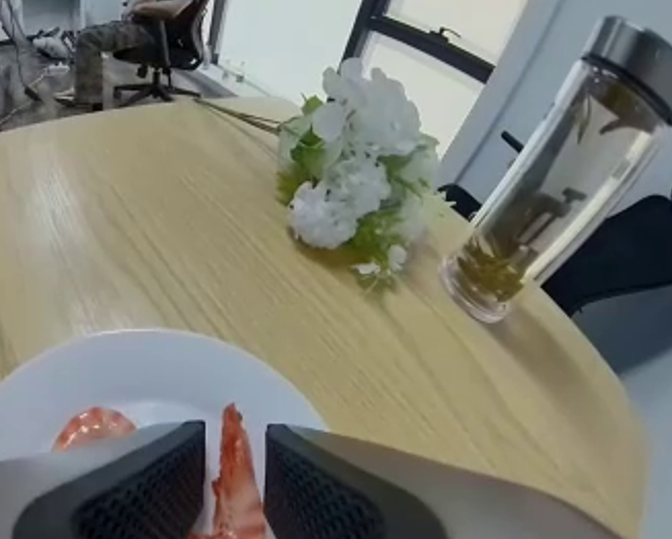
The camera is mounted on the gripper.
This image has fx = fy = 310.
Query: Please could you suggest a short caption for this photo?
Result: Gripper handling shrimp-like item at a table
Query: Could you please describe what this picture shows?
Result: A gripper with black pads holds a reddish-orange, shrimp-like item over a white plate on a light wooden table, with white flowers and a clear bottle of liquid with leaves further back.
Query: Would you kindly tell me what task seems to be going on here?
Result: The gripper seems to be picking up a reddish food-like item from a plate or placing it there.
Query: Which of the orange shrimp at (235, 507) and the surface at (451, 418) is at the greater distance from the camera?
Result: Looks like the surface at (451, 418).
